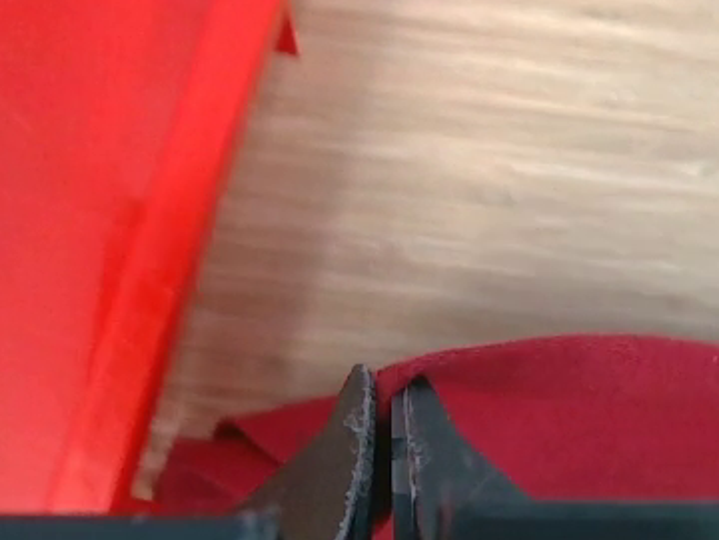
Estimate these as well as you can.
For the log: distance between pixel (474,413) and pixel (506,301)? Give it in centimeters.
I'd say 4 centimeters.
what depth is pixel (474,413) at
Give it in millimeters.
I'd estimate 236 millimeters.
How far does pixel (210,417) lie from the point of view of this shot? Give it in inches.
10 inches or so.
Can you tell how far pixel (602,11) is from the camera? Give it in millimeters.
265 millimeters, roughly.
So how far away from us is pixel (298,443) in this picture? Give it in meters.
0.24 meters.
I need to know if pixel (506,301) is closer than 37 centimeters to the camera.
yes
